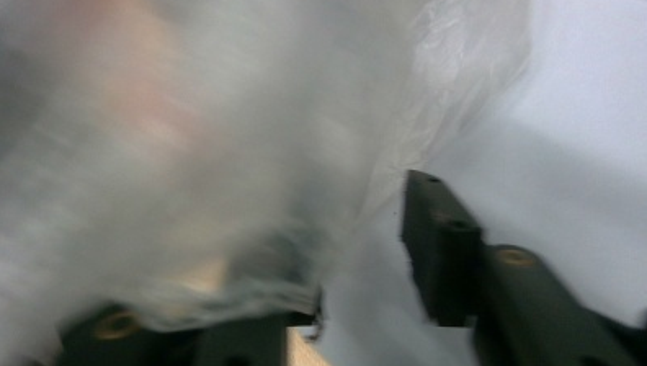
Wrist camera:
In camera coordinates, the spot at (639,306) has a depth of 107 millimetres.
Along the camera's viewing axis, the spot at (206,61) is 179 millimetres out.
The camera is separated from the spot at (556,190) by 126 millimetres.
